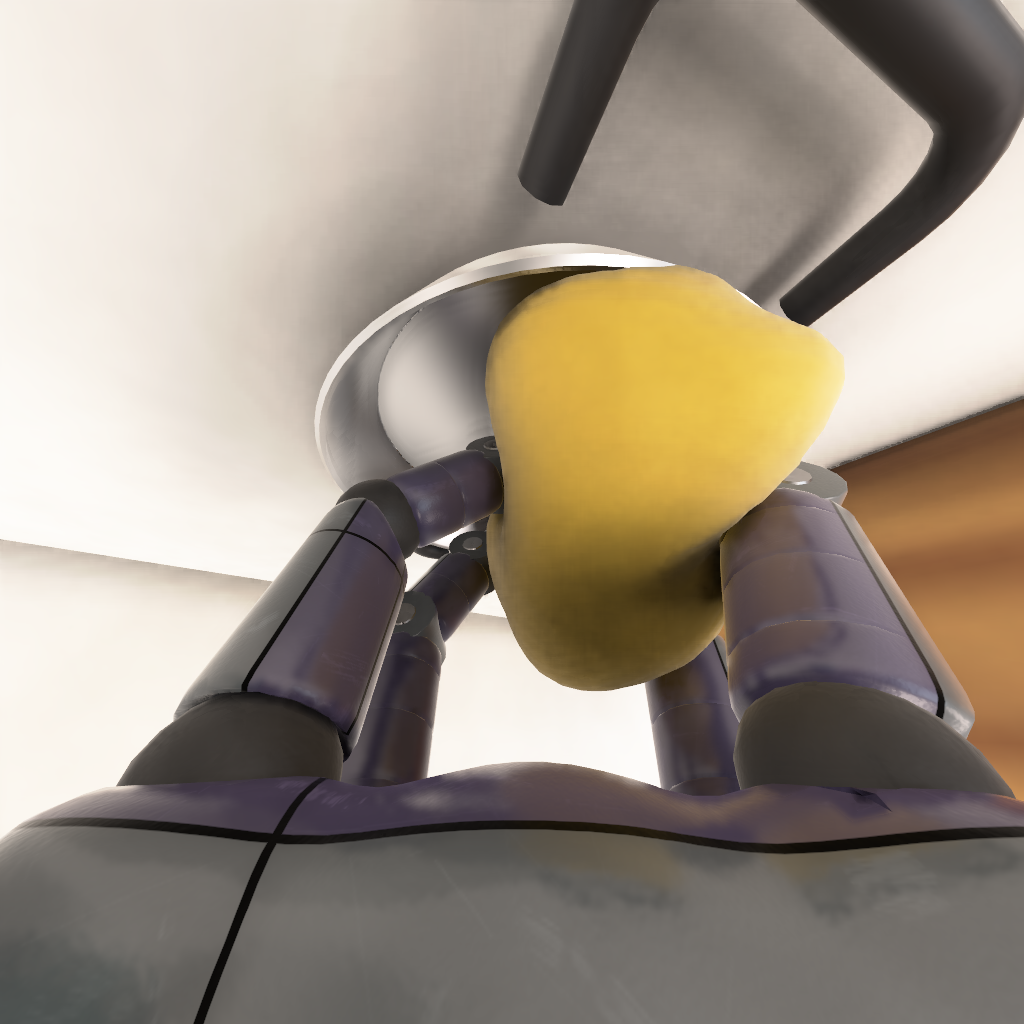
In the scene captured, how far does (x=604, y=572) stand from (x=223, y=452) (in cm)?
17.3

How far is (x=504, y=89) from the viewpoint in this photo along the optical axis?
67 millimetres

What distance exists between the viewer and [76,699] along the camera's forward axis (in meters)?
0.25

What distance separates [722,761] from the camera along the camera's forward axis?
7.2 centimetres

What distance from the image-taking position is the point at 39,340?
0.11 meters

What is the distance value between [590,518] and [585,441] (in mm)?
14

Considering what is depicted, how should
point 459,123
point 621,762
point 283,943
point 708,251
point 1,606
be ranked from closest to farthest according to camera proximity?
point 283,943 < point 459,123 < point 708,251 < point 1,606 < point 621,762

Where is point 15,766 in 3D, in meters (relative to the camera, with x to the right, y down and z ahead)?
(-0.304, 0.156, 0.222)

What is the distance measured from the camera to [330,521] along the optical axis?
76mm

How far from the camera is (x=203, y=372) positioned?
0.12 metres

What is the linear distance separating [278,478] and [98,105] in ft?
0.43

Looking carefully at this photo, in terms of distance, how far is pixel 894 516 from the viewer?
15.5 cm

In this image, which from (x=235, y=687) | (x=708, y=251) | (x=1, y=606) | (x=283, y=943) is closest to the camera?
(x=283, y=943)

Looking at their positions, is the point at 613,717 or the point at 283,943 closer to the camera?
the point at 283,943

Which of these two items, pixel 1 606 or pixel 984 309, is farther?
pixel 1 606

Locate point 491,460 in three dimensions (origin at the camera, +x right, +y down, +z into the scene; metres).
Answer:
(-0.006, -0.015, 0.105)

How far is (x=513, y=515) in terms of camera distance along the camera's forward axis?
0.280 feet

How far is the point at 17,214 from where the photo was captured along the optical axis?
0.08 meters

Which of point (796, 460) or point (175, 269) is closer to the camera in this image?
point (796, 460)

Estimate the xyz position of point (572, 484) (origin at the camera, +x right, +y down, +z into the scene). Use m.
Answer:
(0.011, -0.005, 0.068)

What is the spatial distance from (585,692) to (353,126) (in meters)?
0.62

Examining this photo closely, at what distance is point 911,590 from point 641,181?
179 millimetres

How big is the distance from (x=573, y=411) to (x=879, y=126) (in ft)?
0.28
